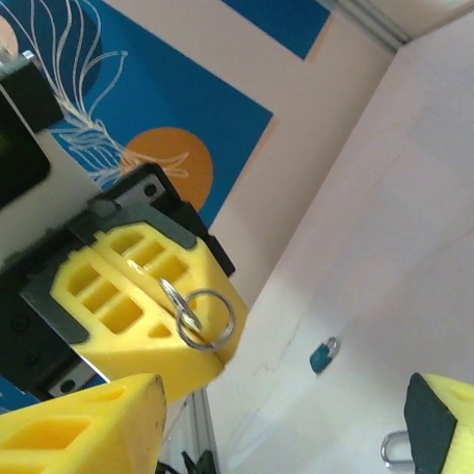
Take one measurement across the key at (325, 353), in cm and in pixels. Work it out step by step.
Real size ≈ 4.3 cm
Edges: (311, 368), (338, 341)
Apparent size = sqrt((338 - 311)^2 + (368 - 341)^2) = 38 px
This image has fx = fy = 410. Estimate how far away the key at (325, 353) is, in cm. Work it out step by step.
Depth = focal length * real size / apparent size = 410 * 4.3 / 38 = 46.4 cm
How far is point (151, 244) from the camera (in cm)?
13.9
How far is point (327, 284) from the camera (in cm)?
53.2
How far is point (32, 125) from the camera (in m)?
0.140
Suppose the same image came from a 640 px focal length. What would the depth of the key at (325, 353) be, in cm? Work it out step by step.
Depth = focal length * real size / apparent size = 640 * 4.3 / 38 = 72.4 cm
